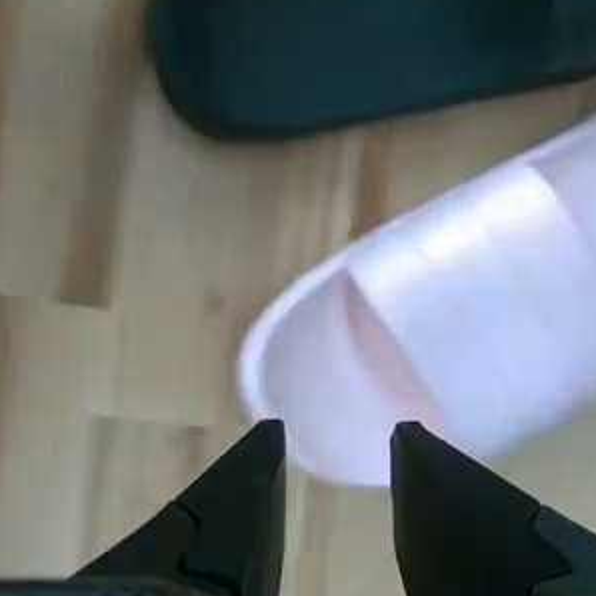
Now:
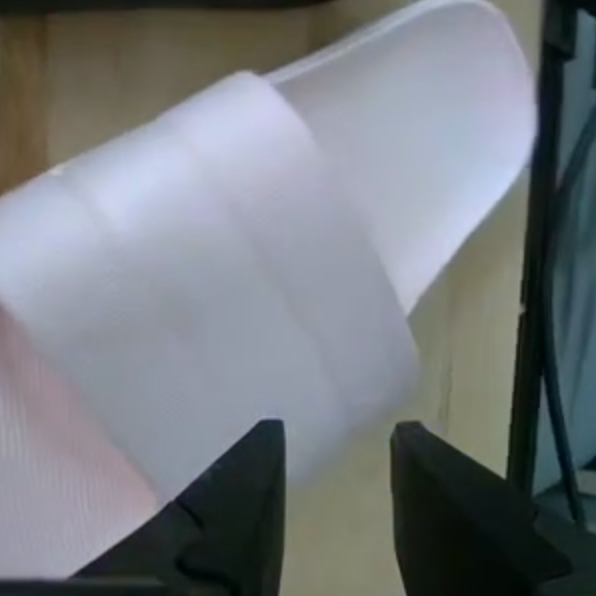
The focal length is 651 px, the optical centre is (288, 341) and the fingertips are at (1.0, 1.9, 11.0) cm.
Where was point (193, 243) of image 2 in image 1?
[481, 271]
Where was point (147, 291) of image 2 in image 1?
[451, 299]
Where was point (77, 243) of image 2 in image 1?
[412, 268]
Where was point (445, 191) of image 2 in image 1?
out of view
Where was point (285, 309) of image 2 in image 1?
[538, 315]
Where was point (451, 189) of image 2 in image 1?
out of view
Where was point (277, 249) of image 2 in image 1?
[532, 280]
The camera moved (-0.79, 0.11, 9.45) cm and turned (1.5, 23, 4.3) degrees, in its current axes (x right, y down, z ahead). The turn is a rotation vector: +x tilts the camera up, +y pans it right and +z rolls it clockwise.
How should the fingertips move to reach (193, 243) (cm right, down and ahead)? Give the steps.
In image 1: (481, 271)
Lens distortion: small
Corrected for the turn = (481, 271) rotated by (-1.5, -23, -4.3) degrees = (209, 286)
Parallax in y = 286 - 243 = 43 px
Pixels from centre = 286 - 341 = -55 px
Depth = (focal length * move down - pixels from centre * move ahead) / parallax = (651 * 0.11 - (-55) * 9.45) / 43 = (71.61 - (-519.75)) / 43 = 591.36 / 43 = 13.8 cm
Right of the camera = (x - centre x) * depth / focal length = (193 - 288) * 13.8 / 651 = -2.0 cm
Down from the camera = (y - centre y) * depth / focal length = (243 - 341) * 13.8 / 651 = -2.1 cm
From the fingertips = (right, down, depth) - fingertips = (-2.0, -2.1, 13.8) - (1.0, 1.9, 11.0) = (-3.0, -4.0, 2.8) cm
Between the fingers? no
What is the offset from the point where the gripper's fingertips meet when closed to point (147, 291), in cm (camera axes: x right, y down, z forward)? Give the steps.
In image 1: (451, 299)
Lens distortion: small
Corrected for the turn = (451, 299) rotated by (-1.5, -23, -4.3) degrees = (183, 315)
Parallax in x = 183 - 147 = 36 px
Pixels from centre = 183 - 288 = -105 px
Depth = (focal length * move right - pixels from centre * move ahead) / parallax = (651 * (-0.79) - (-105) * 9.45) / 36 = (-514.29 - (-992.25)) / 36 = 477.96 / 36 = 13.3 cm
Right of the camera = (x - centre x) * depth / focal length = (147 - 288) * 13.3 / 651 = -2.9 cm
Down from the camera = (y - centre y) * depth / focal length = (291 - 341) * 13.3 / 651 = -1.0 cm
From the fingertips = (right, down, depth) - fingertips = (-2.9, -1.0, 13.3) - (1.0, 1.9, 11.0) = (-3.9, -2.9, 2.3) cm
Between the fingers? no
